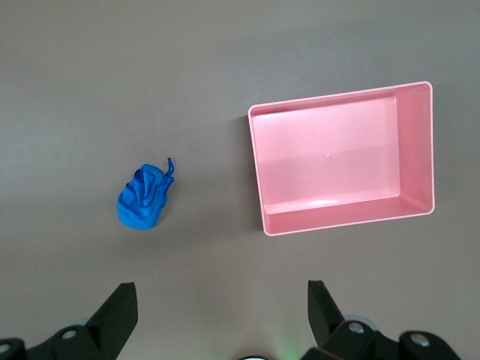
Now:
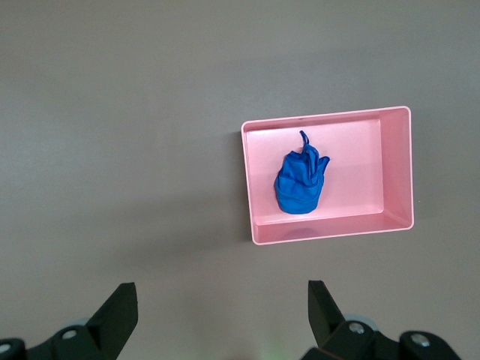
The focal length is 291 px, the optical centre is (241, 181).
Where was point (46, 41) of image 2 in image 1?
[33, 26]
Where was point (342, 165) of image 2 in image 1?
[355, 147]
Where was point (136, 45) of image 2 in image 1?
[131, 26]
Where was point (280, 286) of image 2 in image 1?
[292, 276]
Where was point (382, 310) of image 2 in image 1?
[399, 297]
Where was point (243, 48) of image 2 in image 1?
[246, 24]
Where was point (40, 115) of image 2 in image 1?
[34, 107]
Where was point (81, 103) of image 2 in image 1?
[76, 93]
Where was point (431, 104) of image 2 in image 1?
[452, 78]
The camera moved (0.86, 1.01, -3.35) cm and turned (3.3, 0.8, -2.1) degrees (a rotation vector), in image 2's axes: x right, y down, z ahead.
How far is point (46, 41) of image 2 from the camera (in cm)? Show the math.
Same point in image 1: (33, 26)
Lens distortion: small
Without the rotation = (33, 26) rotated by (-3.3, -0.8, 2.1) degrees = (38, 38)
Parallax in x = 38 - 46 = -8 px, too small to triangulate
Depth ≈ 61.0 cm
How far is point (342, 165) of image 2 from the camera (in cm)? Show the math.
Same point in image 1: (355, 147)
Lens distortion: small
Without the rotation = (355, 147) rotated by (-3.3, -0.8, 2.1) degrees = (351, 168)
Parallax in x = 351 - 342 = 9 px, too small to triangulate
Depth ≈ 64.7 cm
